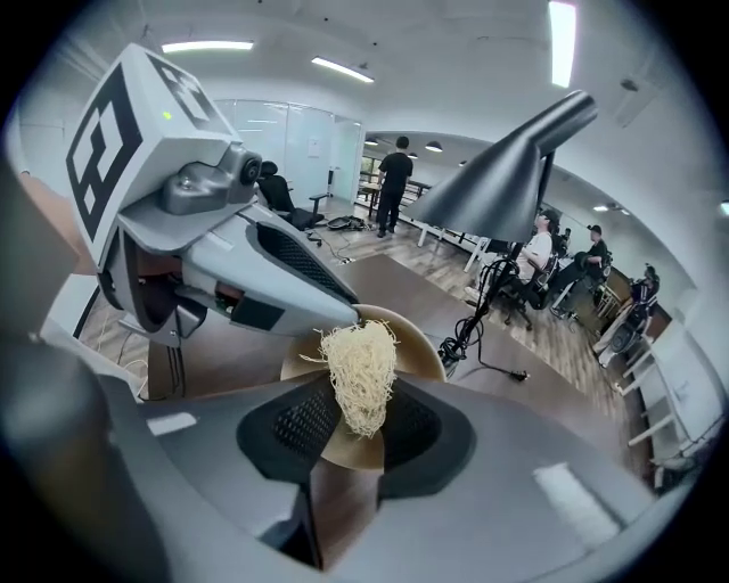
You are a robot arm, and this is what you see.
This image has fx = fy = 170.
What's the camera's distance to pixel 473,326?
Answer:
I'd estimate 27.6 centimeters.
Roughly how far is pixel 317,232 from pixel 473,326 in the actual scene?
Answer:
About 268.3 centimeters.
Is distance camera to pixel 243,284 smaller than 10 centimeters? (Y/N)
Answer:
Y
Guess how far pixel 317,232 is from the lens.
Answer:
Its depth is about 263.0 centimeters.
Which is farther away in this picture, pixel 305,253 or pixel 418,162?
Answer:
My answer is pixel 418,162.
